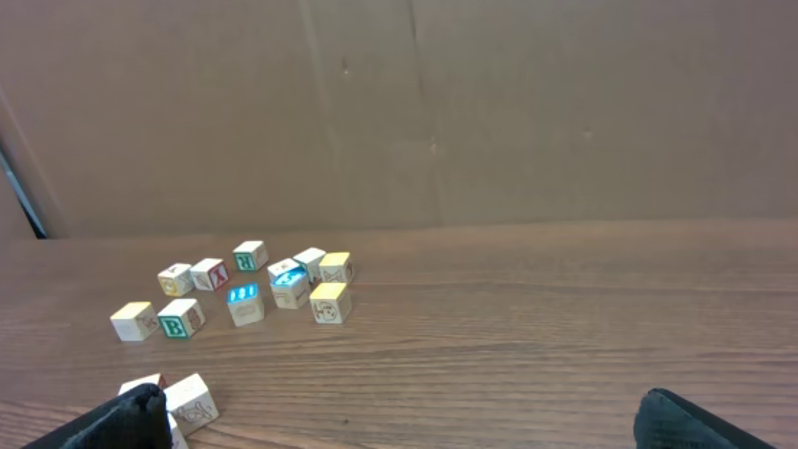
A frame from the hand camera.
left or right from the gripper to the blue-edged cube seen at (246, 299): left
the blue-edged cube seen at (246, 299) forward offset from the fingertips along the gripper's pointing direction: 13.7 inches
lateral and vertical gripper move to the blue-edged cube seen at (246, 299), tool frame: left: 7.0 inches, down: 7.5 inches
